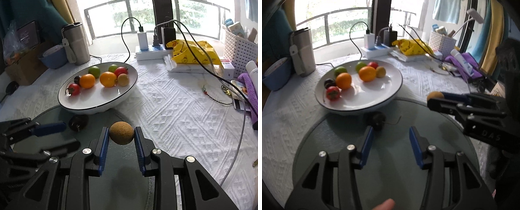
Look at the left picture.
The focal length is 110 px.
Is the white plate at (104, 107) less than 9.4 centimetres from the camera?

No.

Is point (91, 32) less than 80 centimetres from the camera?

No.

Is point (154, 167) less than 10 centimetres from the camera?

Yes.

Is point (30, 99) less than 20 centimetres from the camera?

No.

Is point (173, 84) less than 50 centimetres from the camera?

Yes.

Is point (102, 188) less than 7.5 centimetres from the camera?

No.

